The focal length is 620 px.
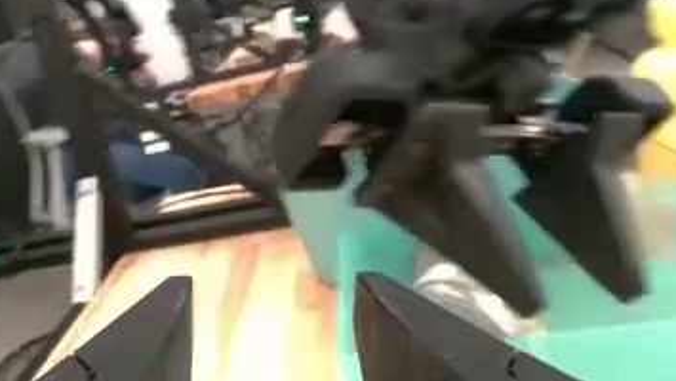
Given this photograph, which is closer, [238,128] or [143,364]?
[143,364]

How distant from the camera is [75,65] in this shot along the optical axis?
664 millimetres

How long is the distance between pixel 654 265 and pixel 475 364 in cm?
50.1

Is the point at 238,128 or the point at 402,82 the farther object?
the point at 238,128

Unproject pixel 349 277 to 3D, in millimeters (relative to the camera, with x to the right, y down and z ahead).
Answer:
(7, 66, 477)

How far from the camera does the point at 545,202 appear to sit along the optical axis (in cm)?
29.6

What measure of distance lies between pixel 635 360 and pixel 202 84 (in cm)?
164.9

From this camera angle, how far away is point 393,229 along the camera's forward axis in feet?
1.71

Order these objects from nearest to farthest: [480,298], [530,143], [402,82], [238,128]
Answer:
[402,82]
[530,143]
[480,298]
[238,128]

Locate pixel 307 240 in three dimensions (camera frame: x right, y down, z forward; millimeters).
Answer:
(-29, 46, 566)

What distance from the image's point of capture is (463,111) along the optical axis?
0.773 feet

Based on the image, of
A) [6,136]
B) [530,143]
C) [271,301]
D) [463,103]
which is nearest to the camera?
[463,103]

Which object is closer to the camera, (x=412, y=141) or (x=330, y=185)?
(x=412, y=141)

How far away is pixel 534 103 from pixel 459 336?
21.6 cm

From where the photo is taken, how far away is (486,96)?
27.1 cm

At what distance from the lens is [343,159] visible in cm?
25.8

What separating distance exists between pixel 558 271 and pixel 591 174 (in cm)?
28.0

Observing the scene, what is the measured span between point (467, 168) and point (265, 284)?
411 mm

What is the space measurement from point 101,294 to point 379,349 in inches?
24.93

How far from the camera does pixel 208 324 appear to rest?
21.99 inches

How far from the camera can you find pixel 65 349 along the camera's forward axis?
1.829ft

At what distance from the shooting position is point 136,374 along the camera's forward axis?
0.07 meters

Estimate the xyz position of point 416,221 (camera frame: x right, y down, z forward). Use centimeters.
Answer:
(2.9, 1.2, 25.3)
